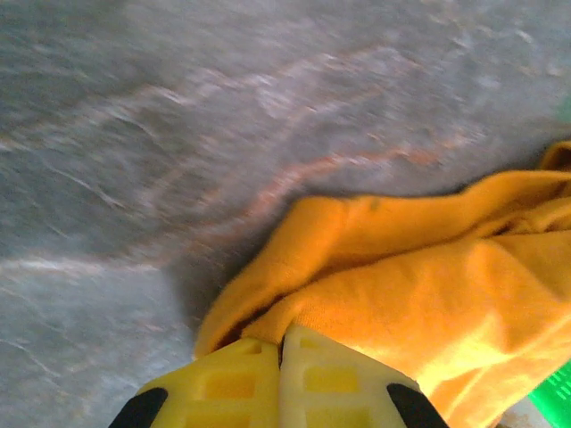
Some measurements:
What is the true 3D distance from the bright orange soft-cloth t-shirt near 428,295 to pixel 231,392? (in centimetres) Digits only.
8.3

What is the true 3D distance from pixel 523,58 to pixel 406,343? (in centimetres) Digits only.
10.7

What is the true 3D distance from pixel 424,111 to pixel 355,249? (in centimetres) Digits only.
5.0

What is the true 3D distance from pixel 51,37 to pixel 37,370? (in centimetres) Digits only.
8.1

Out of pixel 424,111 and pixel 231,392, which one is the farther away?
pixel 424,111

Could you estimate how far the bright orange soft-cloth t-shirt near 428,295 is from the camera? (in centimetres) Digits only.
12.1

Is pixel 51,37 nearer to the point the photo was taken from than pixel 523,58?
yes

